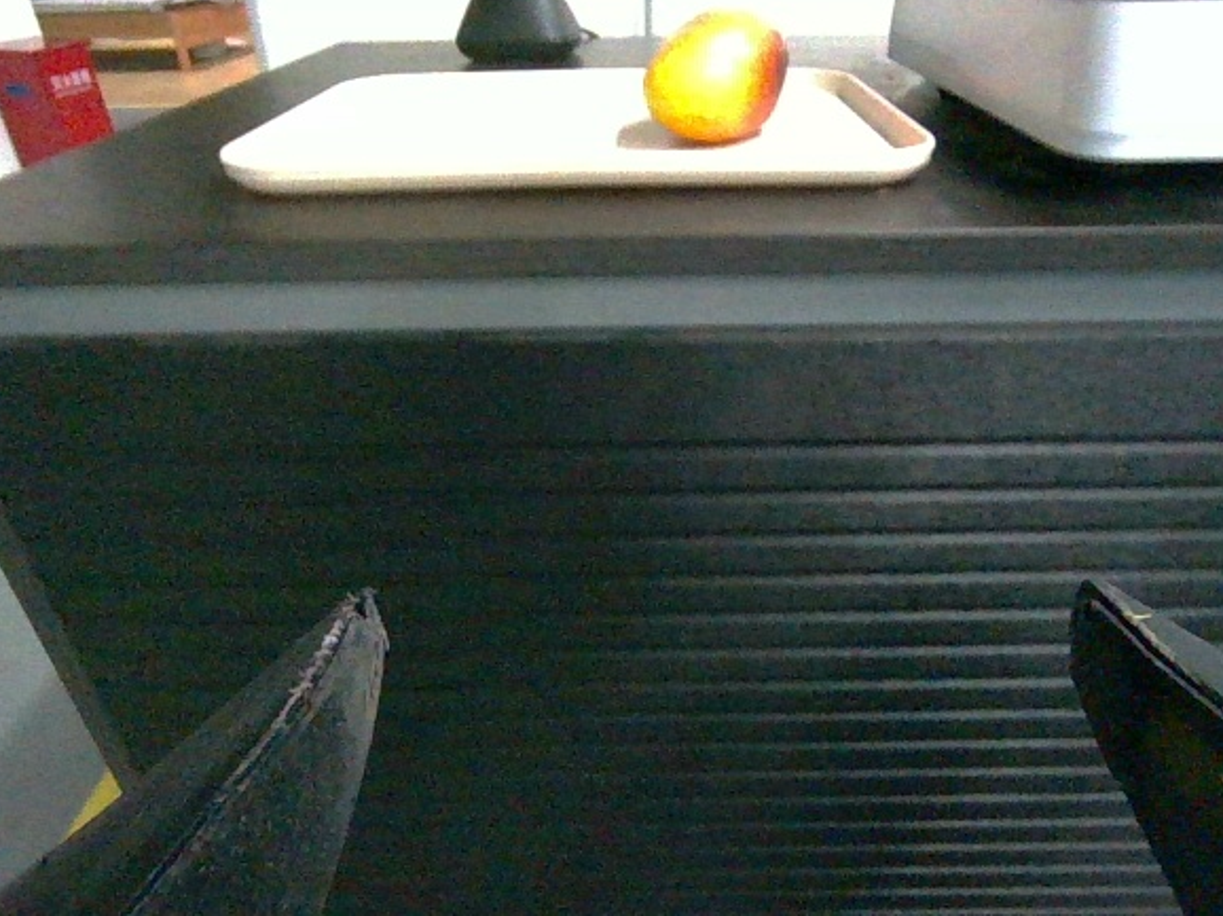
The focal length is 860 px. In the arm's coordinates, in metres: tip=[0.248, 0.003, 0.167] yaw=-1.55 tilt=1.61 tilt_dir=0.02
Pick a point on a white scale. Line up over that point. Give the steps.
White scale: at (1105, 51)
Spot straight below the gripper: (709, 792)
Offset right in the image ≈ 0.156 m
Offset up in the image ≈ 0.250 m
Image right, in the arm's axes = (cos(yaw), sin(yaw)) = (cos(-1.55), sin(-1.55)) = (0.021, -1.000)
Image up, in the arm's axes = (-sin(yaw), cos(yaw)) = (1.000, 0.021)
Move = offset right × image right + offset up × image up = 0.156 × (0.021, -1.000) + 0.250 × (1.000, 0.021) = (0.253, -0.151) m
New position = tip + move = (0.248, 0.003) + (0.253, -0.151) = (0.501, -0.148) m
Length of the move = √(0.253² + (-0.151)²) = 0.295 m
Lined up already (within 0.02 m)? 0.295 ≥ 0.02, so no
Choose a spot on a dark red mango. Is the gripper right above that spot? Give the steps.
Dark red mango: at (716, 77)
Spot straight below the gripper: (709, 792)
Offset right in the image ≈ 0.025 m
Offset up in the image ≈ 0.334 m
Image right, in the arm's axes = (cos(yaw), sin(yaw)) = (cos(-1.55), sin(-1.55)) = (0.021, -1.000)
Image up, in the arm's axes = (-sin(yaw), cos(yaw)) = (1.000, 0.021)
Move = offset right × image right + offset up × image up = 0.025 × (0.021, -1.000) + 0.334 × (1.000, 0.021) = (0.335, -0.018) m
New position = tip + move = (0.248, 0.003) + (0.335, -0.018) = (0.583, -0.015) m
Length of the move = √(0.335² + (-0.018)²) = 0.335 m
Lined up (within 0.02 m)? 0.335 ≥ 0.02, so no
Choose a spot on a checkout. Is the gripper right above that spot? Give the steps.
Checkout: at (627, 515)
Spot straight below the gripper: (709, 792)
Offset right in the image ≈ -0.015 m
Offset up in the image ≈ 0.217 m
Image right, in the arm's axes = (cos(yaw), sin(yaw)) = (cos(-1.55), sin(-1.55)) = (0.021, -1.000)
Image up, in the arm's axes = (-sin(yaw), cos(yaw)) = (1.000, 0.021)
Move = offset right × image right + offset up × image up = -0.015 × (0.021, -1.000) + 0.217 × (1.000, 0.021) = (0.217, 0.020) m
New position = tip + move = (0.248, 0.003) + (0.217, 0.020) = (0.465, 0.023) m
Length of the move = √(0.217² + 0.020²) = 0.218 m
Lined up (within 0.02 m)? 0.218 ≥ 0.02, so no
